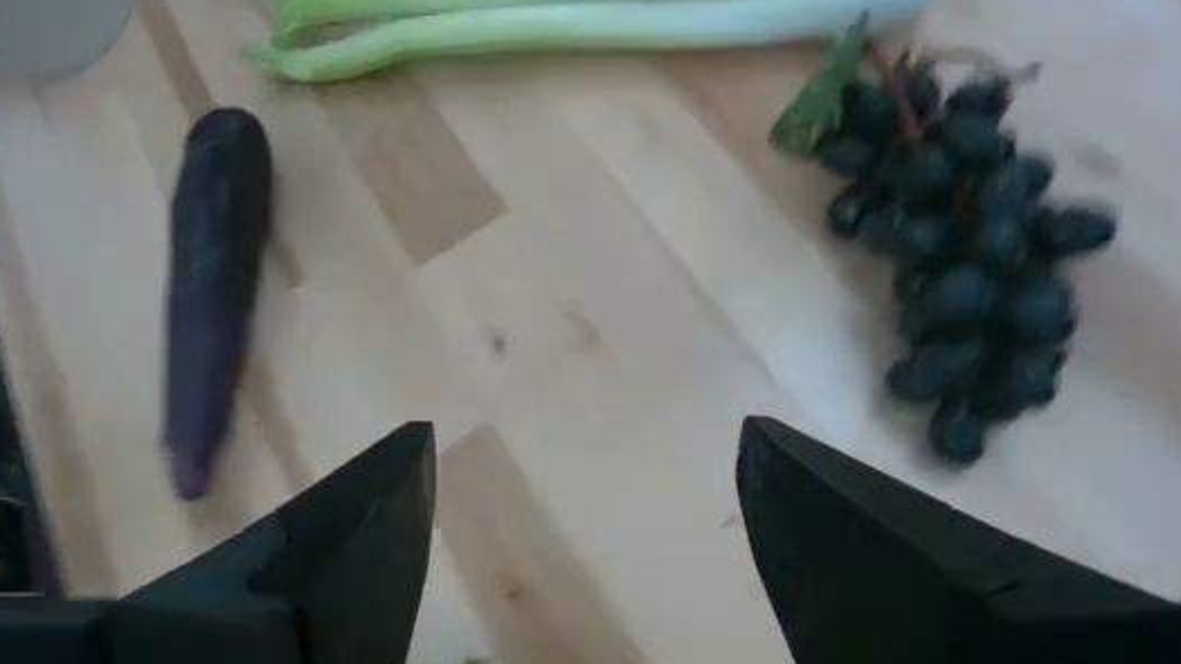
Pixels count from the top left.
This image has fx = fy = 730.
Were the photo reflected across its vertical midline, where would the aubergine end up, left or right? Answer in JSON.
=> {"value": "right"}
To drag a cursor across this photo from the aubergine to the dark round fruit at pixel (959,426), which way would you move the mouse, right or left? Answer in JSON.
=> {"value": "right"}
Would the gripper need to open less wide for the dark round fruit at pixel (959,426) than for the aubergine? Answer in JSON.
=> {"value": "yes"}
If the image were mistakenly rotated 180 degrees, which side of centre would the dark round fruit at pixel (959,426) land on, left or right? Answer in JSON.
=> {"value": "left"}
